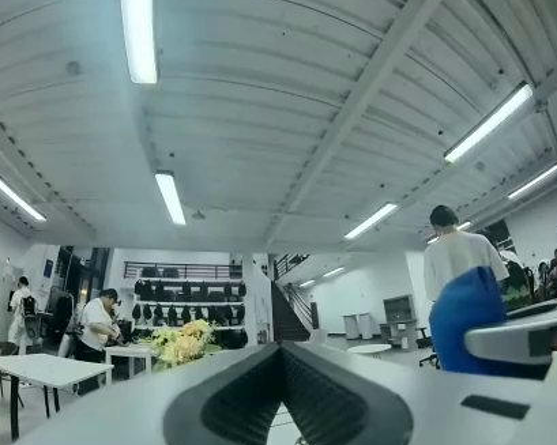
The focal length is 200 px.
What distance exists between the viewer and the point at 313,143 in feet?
7.238

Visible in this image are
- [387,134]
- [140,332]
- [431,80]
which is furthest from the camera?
[140,332]

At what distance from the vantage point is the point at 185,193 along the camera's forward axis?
2.772 meters

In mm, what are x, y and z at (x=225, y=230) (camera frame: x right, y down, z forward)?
(-1053, 157, 3989)

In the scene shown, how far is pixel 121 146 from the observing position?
186.2cm

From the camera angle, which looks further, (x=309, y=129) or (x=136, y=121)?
(x=309, y=129)

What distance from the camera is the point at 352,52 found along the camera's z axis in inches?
52.15

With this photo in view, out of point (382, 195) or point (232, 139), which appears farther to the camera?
point (382, 195)

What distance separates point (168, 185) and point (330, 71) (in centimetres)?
189.3

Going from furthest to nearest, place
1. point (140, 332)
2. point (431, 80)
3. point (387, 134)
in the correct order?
point (140, 332), point (387, 134), point (431, 80)

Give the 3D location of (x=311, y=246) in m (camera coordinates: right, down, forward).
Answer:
(0.753, 0.561, 4.651)

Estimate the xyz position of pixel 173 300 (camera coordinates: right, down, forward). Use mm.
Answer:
(-1774, 1296, 3087)

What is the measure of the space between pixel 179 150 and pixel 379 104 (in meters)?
2.113

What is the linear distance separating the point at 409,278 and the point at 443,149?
2.890 m

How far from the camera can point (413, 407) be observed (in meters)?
0.053

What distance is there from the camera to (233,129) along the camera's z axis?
6.432ft

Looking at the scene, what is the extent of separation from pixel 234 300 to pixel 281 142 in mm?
2685

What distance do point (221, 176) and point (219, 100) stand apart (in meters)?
1.051

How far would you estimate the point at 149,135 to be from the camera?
1831 mm

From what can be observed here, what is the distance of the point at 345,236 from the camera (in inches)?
140.40

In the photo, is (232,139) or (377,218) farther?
(377,218)

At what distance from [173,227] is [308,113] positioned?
3.081 metres

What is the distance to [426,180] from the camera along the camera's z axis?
2.778 metres
